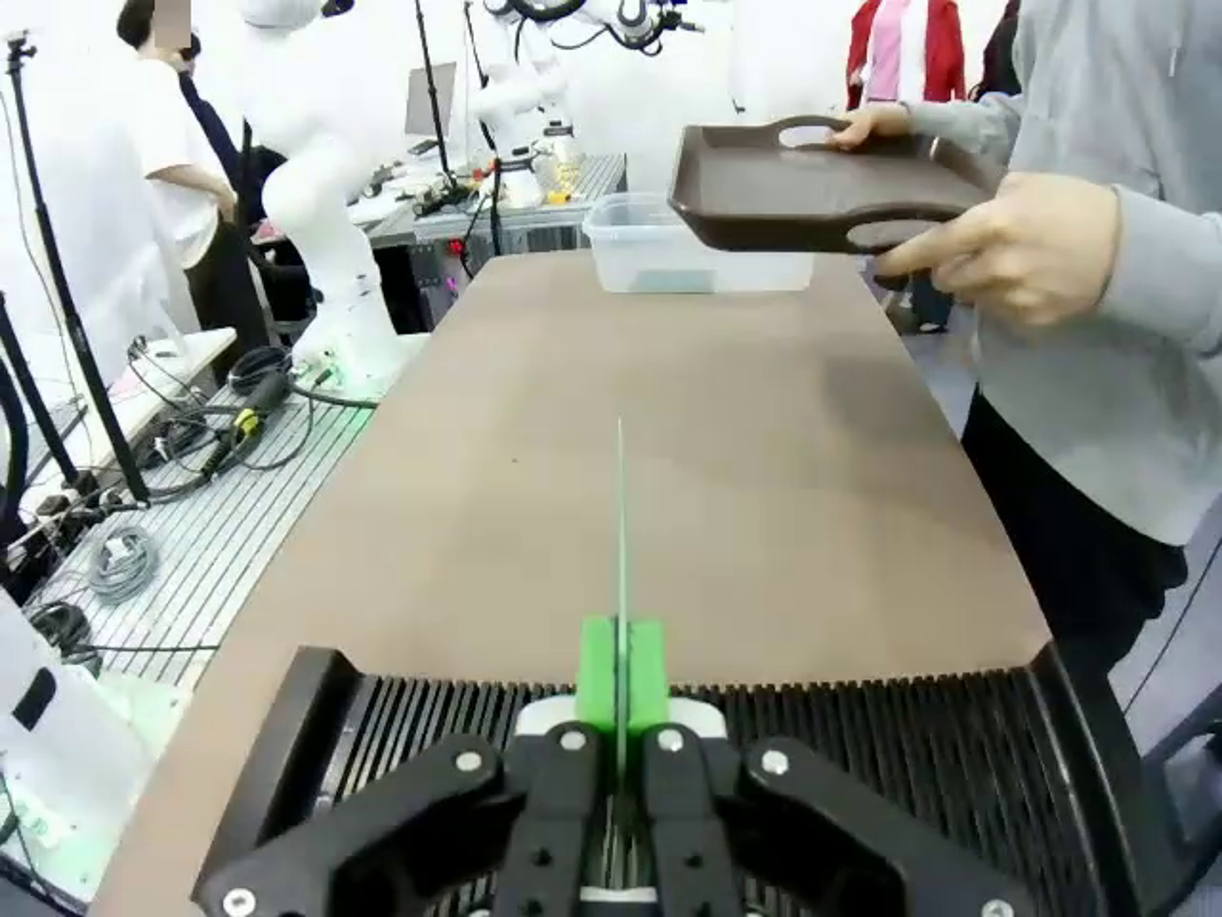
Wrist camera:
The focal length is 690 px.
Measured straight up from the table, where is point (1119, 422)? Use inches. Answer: 3.2
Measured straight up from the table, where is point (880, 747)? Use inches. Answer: 0.7
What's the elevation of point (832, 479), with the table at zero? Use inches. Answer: 0.0
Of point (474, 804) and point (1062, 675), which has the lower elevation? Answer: point (1062, 675)
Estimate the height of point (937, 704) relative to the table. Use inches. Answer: 0.7
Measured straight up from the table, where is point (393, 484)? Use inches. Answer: 0.0
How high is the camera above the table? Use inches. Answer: 13.4
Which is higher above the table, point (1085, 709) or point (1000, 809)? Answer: point (1085, 709)
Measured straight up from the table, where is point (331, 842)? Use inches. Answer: 10.1
